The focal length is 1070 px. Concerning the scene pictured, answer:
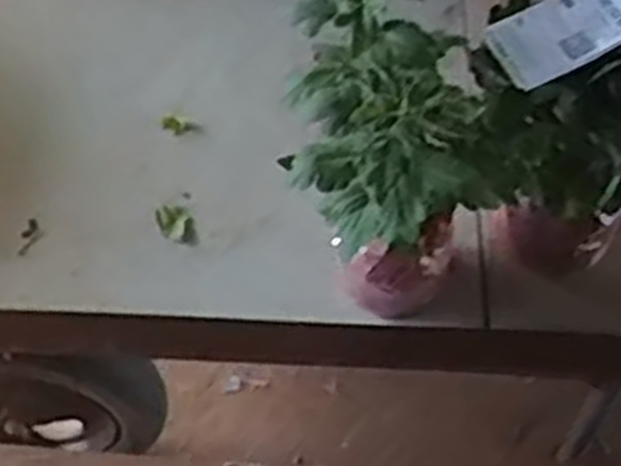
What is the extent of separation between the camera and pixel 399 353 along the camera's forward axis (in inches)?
45.36

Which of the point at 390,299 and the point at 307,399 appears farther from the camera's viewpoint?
the point at 307,399

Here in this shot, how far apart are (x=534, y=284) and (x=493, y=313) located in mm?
86

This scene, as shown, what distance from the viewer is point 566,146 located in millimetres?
1055

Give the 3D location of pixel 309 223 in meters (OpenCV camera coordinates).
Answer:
(-0.002, -0.011, 1.314)

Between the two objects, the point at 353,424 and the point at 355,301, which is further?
the point at 353,424

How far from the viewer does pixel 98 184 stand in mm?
1405

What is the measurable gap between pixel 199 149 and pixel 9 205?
0.260 metres

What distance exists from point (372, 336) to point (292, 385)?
25.01 inches

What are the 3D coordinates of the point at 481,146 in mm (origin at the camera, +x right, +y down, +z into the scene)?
(162, -83, 1056)

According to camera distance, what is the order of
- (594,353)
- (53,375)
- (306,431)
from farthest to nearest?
(306,431)
(53,375)
(594,353)

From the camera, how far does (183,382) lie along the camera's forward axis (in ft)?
5.632

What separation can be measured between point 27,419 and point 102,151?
0.392 metres

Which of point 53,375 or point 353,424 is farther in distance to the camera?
point 353,424

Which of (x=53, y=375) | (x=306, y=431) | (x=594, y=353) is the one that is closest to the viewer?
(x=594, y=353)

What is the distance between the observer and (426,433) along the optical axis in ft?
5.625

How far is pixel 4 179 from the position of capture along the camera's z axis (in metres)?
1.364

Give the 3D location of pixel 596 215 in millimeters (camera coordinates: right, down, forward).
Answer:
(285, -17, 1123)

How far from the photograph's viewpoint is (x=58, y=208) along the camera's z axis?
1.283 m

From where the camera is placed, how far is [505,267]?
1.255 meters

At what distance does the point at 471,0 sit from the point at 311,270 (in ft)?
1.721

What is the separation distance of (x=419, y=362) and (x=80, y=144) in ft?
1.779

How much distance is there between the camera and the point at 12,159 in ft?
4.538
